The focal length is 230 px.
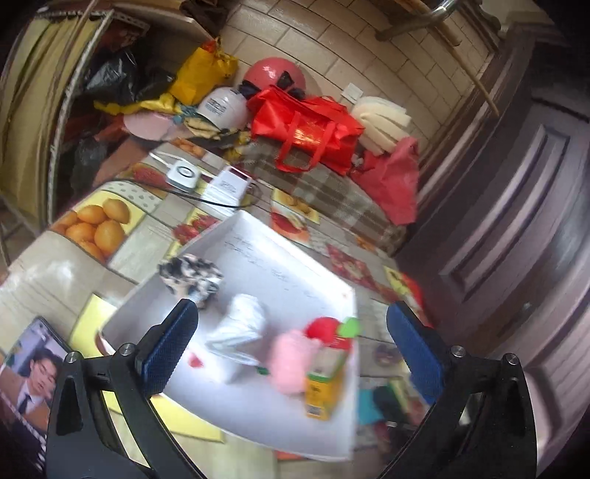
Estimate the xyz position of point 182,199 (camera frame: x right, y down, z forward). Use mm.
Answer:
(-193, -74, 363)

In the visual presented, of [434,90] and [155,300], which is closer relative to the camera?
[155,300]

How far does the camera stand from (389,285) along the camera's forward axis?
0.633 metres

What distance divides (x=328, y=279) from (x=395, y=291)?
1.162 ft

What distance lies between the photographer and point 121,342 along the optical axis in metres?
0.151

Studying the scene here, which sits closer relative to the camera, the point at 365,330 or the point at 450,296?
the point at 365,330

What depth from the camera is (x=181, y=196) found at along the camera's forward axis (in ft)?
1.203

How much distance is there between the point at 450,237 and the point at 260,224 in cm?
96.8

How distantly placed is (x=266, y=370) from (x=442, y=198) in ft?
3.249

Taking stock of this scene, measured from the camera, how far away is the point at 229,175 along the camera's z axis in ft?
1.528

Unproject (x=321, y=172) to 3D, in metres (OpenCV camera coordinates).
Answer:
(0.104, -0.241, 0.772)

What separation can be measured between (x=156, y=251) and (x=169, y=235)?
0.040 m

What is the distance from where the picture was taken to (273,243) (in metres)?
0.387

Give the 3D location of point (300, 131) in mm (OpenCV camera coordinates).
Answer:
(27, -357, 679)

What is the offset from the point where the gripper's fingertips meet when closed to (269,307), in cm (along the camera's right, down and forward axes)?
(-3.1, 5.7, 17.6)

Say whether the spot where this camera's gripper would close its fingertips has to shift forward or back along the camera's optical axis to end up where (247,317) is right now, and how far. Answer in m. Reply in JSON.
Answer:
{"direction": "forward", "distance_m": 0.082}

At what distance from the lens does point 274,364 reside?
213 mm

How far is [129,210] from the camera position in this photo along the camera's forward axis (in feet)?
0.862

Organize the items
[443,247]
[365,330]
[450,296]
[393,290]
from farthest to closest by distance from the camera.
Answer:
1. [443,247]
2. [450,296]
3. [393,290]
4. [365,330]

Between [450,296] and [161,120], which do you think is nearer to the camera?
[161,120]

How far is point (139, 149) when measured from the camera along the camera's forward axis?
0.611 metres

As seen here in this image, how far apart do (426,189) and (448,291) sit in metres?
0.481

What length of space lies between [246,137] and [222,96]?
0.193 m

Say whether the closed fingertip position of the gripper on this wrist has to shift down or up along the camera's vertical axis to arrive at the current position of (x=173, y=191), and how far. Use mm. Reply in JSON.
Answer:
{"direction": "up", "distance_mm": 124}

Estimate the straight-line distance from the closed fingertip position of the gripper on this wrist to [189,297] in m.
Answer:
0.112

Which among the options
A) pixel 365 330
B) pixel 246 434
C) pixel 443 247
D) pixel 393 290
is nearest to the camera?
pixel 246 434

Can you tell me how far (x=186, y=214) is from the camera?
344 millimetres
